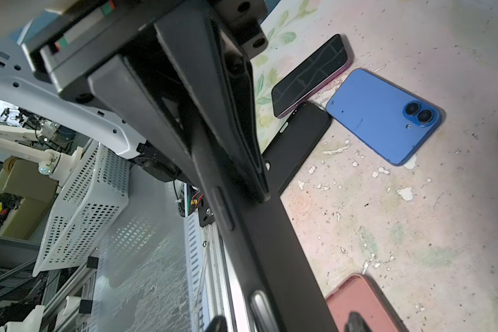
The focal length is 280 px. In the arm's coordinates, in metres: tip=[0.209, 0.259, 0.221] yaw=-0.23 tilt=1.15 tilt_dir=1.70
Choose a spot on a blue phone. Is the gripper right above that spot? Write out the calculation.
Blue phone: at (381, 115)
Where the gripper would land: (277, 328)
Error right in the picture ~ 0.002 m
Error up in the picture ~ 0.220 m
Picture right, in the arm's axes = (cos(yaw), sin(yaw)) = (cos(-0.23), sin(-0.23)) = (0.974, -0.228)
Picture up, in the arm's axes = (-sin(yaw), cos(yaw)) = (0.228, 0.974)
Move = error right * picture right + error up * picture up = 0.002 * (0.974, -0.228) + 0.220 * (0.228, 0.974) = (0.052, 0.214) m
Target = tip + move = (0.209, 0.259) + (0.052, 0.214) = (0.261, 0.473) m
Length of the move = sqrt(0.052**2 + 0.214**2) = 0.220 m
Lined up (within 0.02 m)? 0.220 >= 0.02, so no
